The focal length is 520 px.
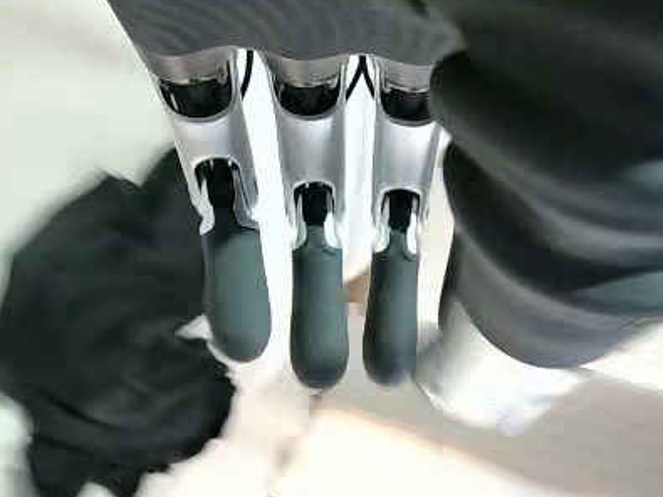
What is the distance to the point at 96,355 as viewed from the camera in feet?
1.325

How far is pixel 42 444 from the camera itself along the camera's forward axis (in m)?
0.409

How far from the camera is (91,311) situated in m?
0.405

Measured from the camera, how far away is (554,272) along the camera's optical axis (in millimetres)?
109

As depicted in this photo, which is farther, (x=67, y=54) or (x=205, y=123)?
(x=67, y=54)

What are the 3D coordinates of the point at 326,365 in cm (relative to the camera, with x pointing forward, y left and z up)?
(13.0, 0.1, -3.0)

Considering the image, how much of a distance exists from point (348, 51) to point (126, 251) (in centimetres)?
38.4

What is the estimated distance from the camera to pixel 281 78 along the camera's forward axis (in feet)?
0.419

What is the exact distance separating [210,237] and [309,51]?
0.065 m

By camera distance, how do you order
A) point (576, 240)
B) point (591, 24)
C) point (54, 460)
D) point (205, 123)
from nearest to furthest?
point (591, 24), point (576, 240), point (205, 123), point (54, 460)

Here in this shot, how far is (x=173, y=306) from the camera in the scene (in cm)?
46.1

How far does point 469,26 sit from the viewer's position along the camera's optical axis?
6.7 centimetres

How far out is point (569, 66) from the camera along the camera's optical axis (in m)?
0.061

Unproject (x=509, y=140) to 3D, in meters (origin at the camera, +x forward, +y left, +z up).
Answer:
(0.073, -0.024, 0.014)

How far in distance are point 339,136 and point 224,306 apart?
0.056 metres

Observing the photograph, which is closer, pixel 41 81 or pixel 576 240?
pixel 576 240

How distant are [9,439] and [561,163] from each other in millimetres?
443

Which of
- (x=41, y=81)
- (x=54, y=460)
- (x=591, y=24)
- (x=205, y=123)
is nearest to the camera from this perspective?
(x=591, y=24)

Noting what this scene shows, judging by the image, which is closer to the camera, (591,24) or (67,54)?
(591,24)

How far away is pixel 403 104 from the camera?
13.4 centimetres

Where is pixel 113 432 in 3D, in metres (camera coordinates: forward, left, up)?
(0.435, 0.187, -0.157)
